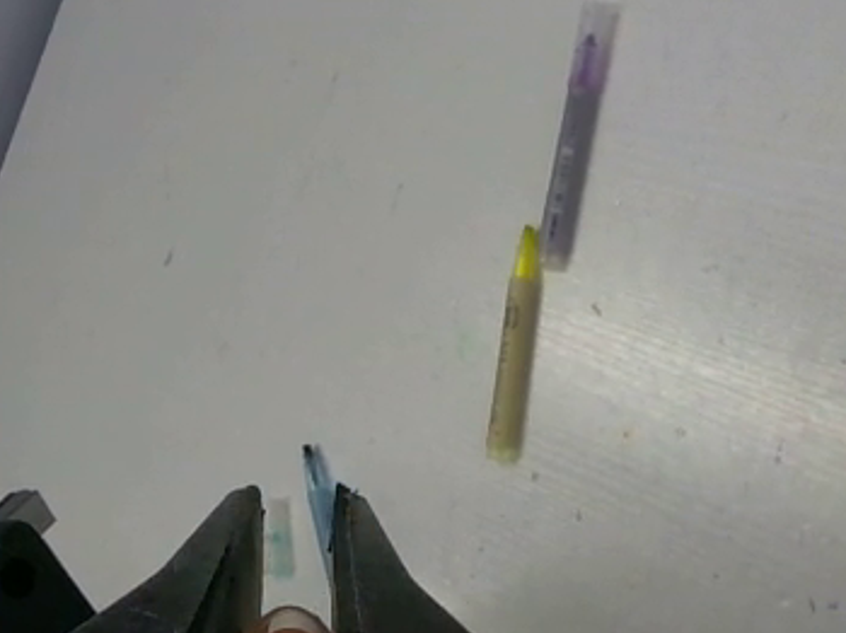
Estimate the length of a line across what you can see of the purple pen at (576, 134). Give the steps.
Actual size ~ 12.5 cm
Edge pixels: (551, 270), (601, 4)
Size in the image = sqrt((601 - 551)**2 + (270 - 4)**2) = 271 px
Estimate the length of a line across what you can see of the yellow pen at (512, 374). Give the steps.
Actual size ~ 10.4 cm
Edge pixels: (502, 460), (531, 227)
Size in the image = sqrt((531 - 502)**2 + (460 - 227)**2) = 235 px
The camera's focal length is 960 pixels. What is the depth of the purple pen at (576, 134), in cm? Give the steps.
Depth = focal length * actual size / size in the image = 960 * 12.5 / 271 = 44.3 cm
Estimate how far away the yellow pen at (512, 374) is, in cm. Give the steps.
Depth = focal length * actual size / size in the image = 960 * 10.4 / 235 = 42.5 cm
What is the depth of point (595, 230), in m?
0.410
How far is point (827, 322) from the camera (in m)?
0.347
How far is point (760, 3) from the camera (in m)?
0.383
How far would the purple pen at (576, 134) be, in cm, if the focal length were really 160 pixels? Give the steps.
Depth = focal length * actual size / size in the image = 160 * 12.5 / 271 = 7.4 cm
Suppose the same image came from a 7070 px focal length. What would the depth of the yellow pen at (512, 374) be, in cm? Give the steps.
Depth = focal length * actual size / size in the image = 7070 * 10.4 / 235 = 312.9 cm
